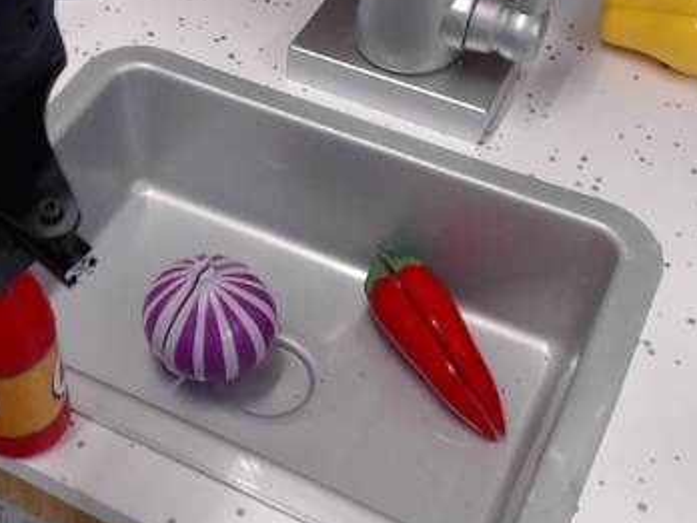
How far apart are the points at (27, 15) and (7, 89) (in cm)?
2.1
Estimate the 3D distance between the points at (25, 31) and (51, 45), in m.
0.012
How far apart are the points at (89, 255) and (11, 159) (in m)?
0.030
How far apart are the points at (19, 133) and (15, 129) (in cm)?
0.2
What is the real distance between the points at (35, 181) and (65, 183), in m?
0.007
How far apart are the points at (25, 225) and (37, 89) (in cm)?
3.9
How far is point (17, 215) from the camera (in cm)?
28.3
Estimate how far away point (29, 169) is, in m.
0.289
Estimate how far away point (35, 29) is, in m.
0.290
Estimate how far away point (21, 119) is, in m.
0.297
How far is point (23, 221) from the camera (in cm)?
28.2
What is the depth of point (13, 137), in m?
0.294
